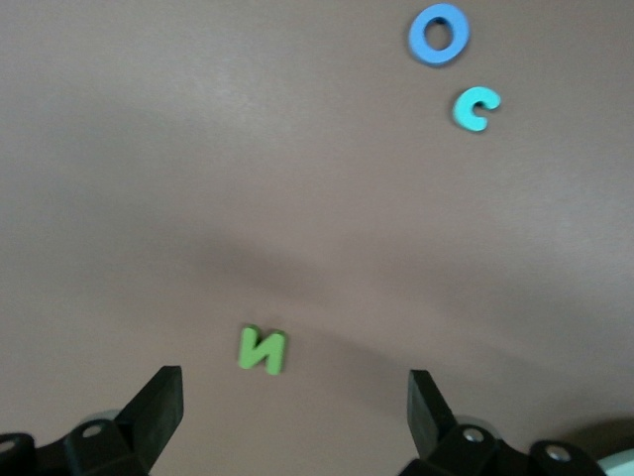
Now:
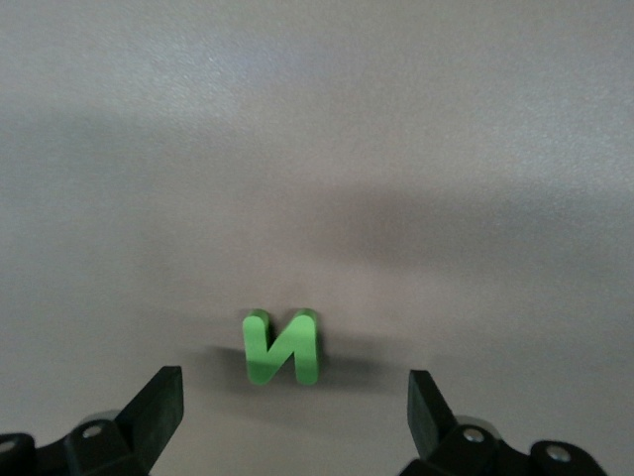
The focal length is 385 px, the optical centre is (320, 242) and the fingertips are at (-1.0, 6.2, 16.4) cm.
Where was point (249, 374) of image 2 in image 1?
[239, 361]
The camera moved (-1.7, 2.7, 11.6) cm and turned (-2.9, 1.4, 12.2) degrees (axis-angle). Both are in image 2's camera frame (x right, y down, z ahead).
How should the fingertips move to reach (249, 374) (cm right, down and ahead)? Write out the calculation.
In image 1: (239, 361)
Lens distortion: small
Corrected for the turn = (239, 361) rotated by (2.9, -1.4, -12.2) degrees = (255, 356)
Parallax in y = 356 − 374 = -18 px
Pixels from centre = 356 − 242 = 114 px
Depth = (focal length × move down − pixels from centre × move ahead) ÷ parallax = (385 × 2.7 − 114 × 11.6) ÷ (-18) = (1039.5 − 1322.4) ÷ (-18) = -282.9 ÷ (-18) = 15.7 cm
Right of the camera = (x − centre x) × depth ÷ focal length = (249 − 320) × 15.7 ÷ 385 = -2.9 cm
Down from the camera = (y − centre y) × depth ÷ focal length = (374 − 242) × 15.7 ÷ 385 = 5.4 cm
Offset = (right, down, depth) − fingertips = (-2.9, 5.4, 15.7) − (-1.0, 6.2, 16.4) = (-1.9, -0.8, -0.7) cm
Between the fingers? yes
